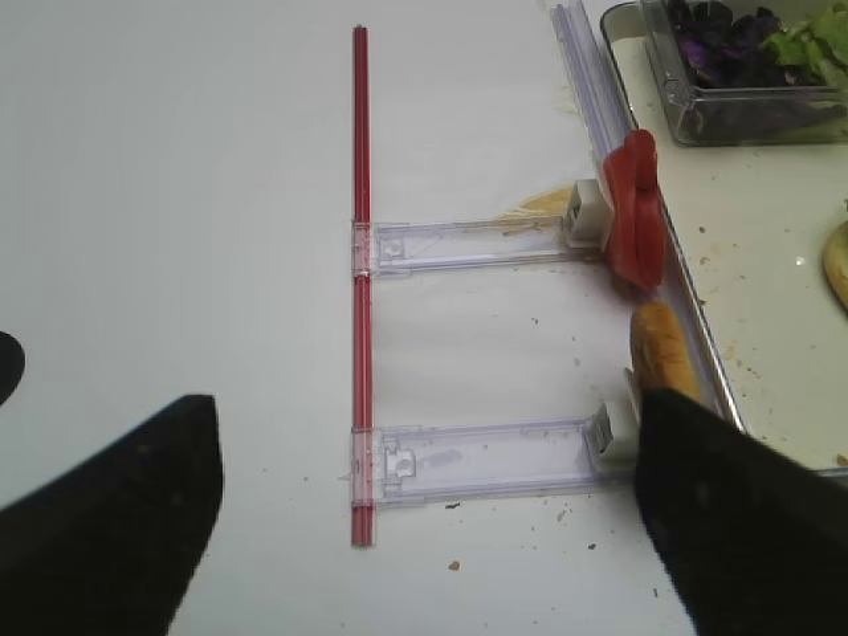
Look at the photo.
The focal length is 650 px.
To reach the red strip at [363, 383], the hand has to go left.
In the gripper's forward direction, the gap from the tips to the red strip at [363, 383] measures 20.6 centimetres.
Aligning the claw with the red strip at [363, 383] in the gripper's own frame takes 3.2 centimetres to the left and 10.6 centimetres down.
